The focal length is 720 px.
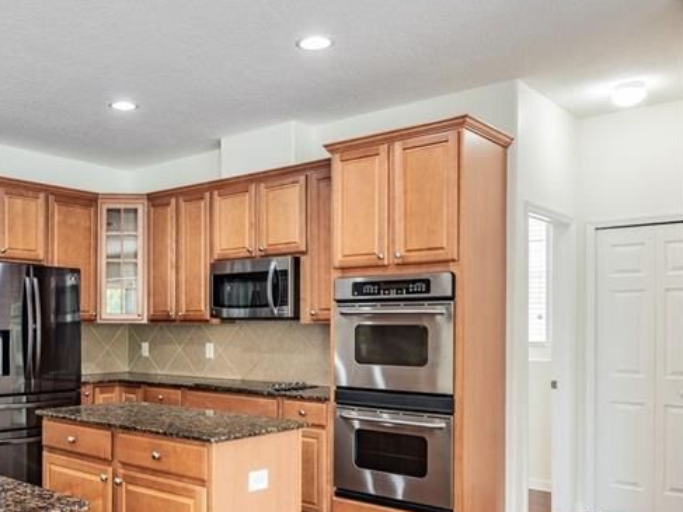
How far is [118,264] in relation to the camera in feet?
18.9

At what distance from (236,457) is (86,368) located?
343 cm

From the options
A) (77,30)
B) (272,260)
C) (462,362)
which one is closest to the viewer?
(77,30)

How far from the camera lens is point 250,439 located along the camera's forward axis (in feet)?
9.76

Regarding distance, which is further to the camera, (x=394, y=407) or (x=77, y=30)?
(x=394, y=407)

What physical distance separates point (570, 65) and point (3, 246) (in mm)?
3812

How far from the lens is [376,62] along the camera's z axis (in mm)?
4157

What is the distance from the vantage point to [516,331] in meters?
4.58

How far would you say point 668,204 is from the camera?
17.2 feet

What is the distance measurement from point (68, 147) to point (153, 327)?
5.63ft

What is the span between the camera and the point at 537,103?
4.93 meters

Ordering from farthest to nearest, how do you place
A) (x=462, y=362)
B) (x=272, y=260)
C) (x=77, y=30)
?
(x=272, y=260) → (x=462, y=362) → (x=77, y=30)

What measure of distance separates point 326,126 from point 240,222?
91 centimetres

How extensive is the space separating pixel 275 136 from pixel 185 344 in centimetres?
192

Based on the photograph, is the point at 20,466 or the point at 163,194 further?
the point at 163,194

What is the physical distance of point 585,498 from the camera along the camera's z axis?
17.6 ft

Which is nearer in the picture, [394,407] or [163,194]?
[394,407]

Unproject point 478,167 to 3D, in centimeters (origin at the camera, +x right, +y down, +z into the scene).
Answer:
(72, -47, 431)

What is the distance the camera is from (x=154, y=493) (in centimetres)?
292

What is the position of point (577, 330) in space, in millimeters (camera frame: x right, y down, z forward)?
(1597, 547, 5449)

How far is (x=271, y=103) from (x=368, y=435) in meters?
2.20

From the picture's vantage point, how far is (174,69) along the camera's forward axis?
159 inches

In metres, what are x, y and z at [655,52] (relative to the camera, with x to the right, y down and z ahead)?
(1.59, -1.04, 4.34)
